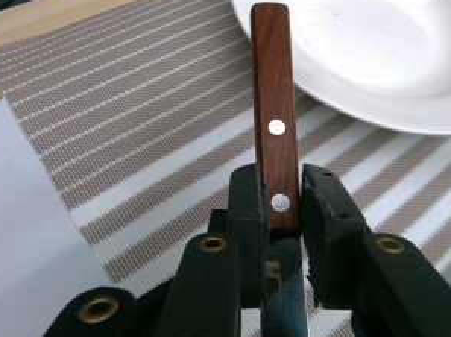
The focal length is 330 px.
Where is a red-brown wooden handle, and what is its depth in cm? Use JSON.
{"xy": [269, 15], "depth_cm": 11.8}
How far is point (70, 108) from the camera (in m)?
0.191
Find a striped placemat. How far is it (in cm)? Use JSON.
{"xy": [128, 85], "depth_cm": 20.2}
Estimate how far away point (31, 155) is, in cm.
17.8
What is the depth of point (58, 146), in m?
0.181
